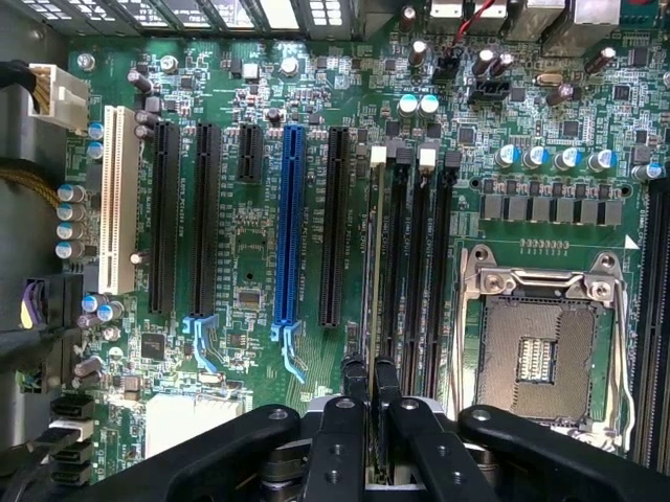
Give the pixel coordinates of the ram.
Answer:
[374,263]

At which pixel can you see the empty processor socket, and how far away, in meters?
(539,346), 0.186 meters

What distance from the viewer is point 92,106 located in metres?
0.199

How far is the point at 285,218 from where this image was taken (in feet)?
0.610

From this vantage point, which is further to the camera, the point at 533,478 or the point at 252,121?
the point at 252,121

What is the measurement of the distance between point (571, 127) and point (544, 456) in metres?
0.154

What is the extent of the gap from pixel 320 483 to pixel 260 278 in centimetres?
13.2

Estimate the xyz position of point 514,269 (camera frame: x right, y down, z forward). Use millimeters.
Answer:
(81, 6, 185)

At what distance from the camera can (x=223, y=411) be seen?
0.638 feet

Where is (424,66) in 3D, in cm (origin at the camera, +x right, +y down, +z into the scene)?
(4.1, -8.7, 18.7)

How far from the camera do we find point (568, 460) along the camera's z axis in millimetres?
80

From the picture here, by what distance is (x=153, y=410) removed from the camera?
19.3cm

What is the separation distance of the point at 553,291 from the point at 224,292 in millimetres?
152

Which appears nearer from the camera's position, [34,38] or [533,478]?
[533,478]

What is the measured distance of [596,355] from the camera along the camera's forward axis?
0.609 ft

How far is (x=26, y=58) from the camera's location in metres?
0.186

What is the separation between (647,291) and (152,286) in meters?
0.226

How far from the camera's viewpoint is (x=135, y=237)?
0.198 metres
